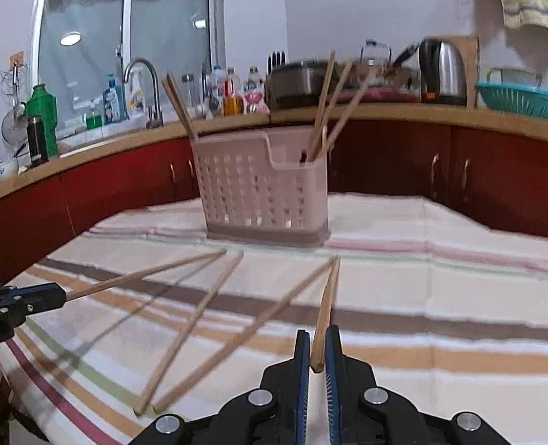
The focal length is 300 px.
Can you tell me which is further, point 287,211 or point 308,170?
point 287,211

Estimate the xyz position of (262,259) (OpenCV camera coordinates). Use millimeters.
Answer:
(-14, 44, 361)

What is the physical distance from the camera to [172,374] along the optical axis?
20.0cm

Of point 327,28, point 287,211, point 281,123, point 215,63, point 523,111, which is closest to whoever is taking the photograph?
point 287,211

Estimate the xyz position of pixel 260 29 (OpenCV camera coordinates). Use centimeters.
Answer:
(-12.6, -122.2, 159.5)

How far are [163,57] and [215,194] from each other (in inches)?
60.62

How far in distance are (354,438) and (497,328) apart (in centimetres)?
21.2

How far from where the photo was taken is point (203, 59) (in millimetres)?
1619

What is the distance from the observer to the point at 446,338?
0.19 meters

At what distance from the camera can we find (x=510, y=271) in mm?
262

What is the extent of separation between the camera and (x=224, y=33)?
148.4cm

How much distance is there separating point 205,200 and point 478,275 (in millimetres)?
373

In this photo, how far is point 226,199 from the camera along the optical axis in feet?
1.33

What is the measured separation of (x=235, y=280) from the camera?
0.32 m

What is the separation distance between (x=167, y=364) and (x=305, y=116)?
911 mm

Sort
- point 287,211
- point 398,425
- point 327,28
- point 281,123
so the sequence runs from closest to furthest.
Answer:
point 398,425 → point 287,211 → point 281,123 → point 327,28

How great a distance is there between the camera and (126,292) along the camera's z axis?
328 millimetres

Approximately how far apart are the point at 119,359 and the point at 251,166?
261 millimetres

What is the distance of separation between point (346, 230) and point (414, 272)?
0.14 m

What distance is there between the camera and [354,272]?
1.008ft

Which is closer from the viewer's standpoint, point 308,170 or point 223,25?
point 308,170

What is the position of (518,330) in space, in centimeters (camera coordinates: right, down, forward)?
(20.6, 8.5, 17.7)

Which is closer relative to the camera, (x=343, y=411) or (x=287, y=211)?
(x=343, y=411)
